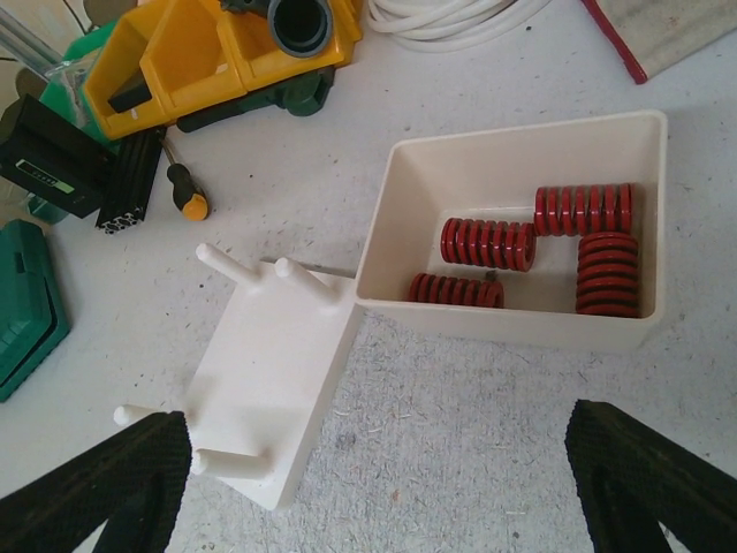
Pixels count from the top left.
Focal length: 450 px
whats closer to the camera pixel (236, 55) or pixel (247, 323)
pixel (247, 323)
Estimate the camera's range to pixel (98, 500). Answer in m.
0.067
Compared to pixel (584, 326), how much farther from the lens is pixel (134, 300)? Answer in m.
0.263
Guess how far pixel (173, 392) is from the lens. Answer in m.
0.373
What distance is pixel (77, 175) from the camera at? Answer in m.
0.531
